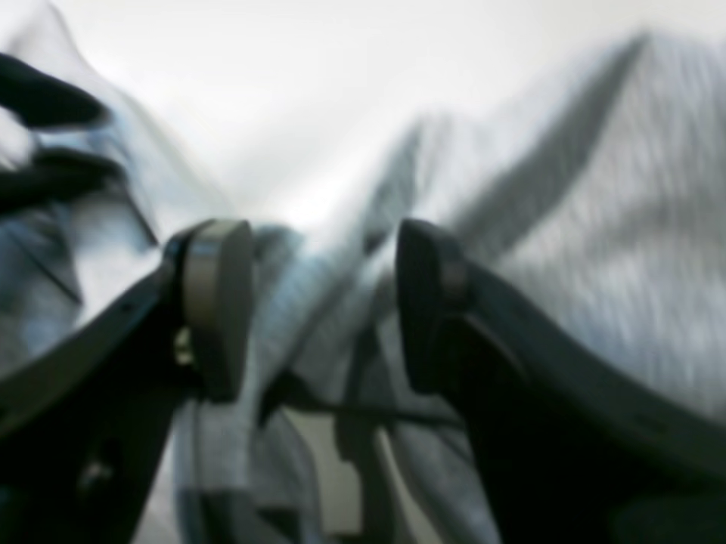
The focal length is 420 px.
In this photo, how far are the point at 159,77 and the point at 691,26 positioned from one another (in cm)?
25.7

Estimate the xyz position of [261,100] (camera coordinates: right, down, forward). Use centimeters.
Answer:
(-5.4, -9.0, 21.4)

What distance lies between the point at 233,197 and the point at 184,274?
0.456 feet

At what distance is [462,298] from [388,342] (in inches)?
3.27

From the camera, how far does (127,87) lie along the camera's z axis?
24.7cm

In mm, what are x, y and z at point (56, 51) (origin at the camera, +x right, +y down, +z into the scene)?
(-222, -160, 277)

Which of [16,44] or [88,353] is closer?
[88,353]

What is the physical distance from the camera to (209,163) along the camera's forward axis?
0.218 metres

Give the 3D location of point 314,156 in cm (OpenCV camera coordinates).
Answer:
(-2.4, -5.6, 20.1)

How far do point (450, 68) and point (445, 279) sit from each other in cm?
14.0

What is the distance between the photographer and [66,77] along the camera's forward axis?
267 millimetres

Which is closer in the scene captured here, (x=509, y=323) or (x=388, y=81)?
(x=509, y=323)

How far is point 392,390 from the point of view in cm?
16.0

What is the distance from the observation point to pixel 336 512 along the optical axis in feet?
0.528

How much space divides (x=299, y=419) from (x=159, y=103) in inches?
7.86

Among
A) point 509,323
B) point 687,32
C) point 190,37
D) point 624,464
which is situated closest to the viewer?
point 624,464

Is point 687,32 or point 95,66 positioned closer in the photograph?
point 687,32

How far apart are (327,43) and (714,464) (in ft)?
0.712

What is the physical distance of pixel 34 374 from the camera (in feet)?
0.189

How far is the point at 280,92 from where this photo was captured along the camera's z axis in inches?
8.34

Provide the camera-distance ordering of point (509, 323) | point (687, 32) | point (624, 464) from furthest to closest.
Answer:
point (687, 32)
point (509, 323)
point (624, 464)

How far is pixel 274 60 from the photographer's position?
216 mm

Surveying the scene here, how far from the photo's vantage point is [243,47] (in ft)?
0.733
